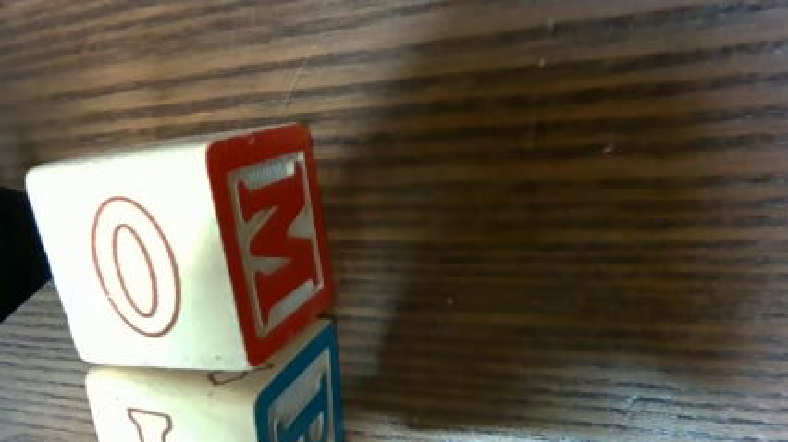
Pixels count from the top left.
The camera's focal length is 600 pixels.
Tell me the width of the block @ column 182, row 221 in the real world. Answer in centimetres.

4.1 centimetres

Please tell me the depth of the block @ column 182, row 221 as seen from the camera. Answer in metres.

0.075 metres

